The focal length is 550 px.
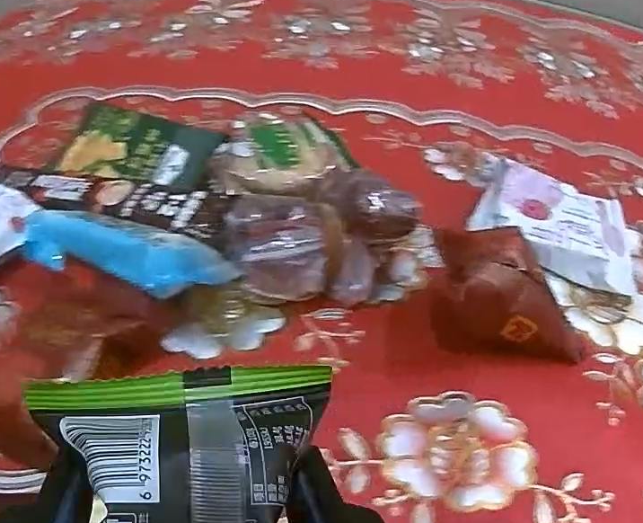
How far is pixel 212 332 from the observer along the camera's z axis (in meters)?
0.198

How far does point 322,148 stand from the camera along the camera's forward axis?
249mm

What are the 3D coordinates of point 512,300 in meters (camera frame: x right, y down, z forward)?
(0.064, 0.011, 0.175)

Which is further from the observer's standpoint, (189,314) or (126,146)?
(126,146)

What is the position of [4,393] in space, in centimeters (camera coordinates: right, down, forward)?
(-9.8, 4.0, 14.8)

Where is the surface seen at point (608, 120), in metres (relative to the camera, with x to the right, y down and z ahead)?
(0.206, -0.101, 0.345)

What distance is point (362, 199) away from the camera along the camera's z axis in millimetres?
193

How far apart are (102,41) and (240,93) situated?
180 mm

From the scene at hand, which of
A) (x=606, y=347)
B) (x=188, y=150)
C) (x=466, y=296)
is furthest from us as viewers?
(x=188, y=150)

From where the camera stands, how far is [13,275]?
0.706 feet

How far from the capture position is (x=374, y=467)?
16.2 centimetres

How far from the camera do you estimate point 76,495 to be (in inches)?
3.21

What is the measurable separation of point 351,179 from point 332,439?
0.301ft

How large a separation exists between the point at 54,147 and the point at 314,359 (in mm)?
210

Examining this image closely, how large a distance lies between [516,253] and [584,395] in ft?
0.195

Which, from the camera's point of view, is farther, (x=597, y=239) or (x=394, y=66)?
(x=394, y=66)

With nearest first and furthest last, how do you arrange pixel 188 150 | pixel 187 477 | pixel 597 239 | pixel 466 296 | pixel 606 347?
pixel 187 477
pixel 466 296
pixel 606 347
pixel 597 239
pixel 188 150

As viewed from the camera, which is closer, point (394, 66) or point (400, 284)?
point (400, 284)

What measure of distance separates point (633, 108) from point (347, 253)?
314 millimetres

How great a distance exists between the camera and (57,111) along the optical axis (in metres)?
0.329

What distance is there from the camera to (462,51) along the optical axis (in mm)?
410

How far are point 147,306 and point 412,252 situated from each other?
4.50 inches

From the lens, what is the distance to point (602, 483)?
0.159m
